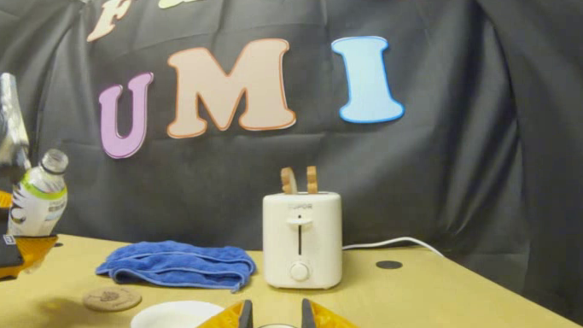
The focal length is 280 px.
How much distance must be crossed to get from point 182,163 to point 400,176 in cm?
65.5

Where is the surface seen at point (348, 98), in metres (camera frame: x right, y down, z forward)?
(0.166, -0.218, 0.767)

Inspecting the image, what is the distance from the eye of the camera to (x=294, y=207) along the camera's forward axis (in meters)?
0.42

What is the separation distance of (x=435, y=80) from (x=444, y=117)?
13.2 cm

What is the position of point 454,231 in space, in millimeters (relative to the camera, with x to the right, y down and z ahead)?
(446, 192, 629)

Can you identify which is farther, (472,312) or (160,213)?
(160,213)

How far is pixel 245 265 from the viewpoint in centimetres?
49.9

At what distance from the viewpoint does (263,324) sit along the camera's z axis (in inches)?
11.24

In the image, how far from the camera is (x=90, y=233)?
0.84 metres

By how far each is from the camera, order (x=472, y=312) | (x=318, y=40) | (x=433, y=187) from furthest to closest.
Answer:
1. (x=318, y=40)
2. (x=433, y=187)
3. (x=472, y=312)

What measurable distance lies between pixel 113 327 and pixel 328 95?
789mm

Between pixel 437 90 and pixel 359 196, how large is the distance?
1.356 ft

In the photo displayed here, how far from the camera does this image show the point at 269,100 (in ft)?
2.65

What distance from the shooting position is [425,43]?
73.1cm

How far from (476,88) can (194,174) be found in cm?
90.9

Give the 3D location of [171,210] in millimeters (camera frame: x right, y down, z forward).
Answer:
(-391, 165, 815)

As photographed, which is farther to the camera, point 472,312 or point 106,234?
point 106,234

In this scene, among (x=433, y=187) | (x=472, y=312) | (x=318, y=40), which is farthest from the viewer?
(x=318, y=40)

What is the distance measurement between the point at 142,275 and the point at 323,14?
39.17 inches

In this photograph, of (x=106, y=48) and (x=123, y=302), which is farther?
(x=106, y=48)

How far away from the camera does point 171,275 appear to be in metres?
0.42

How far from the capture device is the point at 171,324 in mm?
179

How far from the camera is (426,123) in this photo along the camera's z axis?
0.68 metres
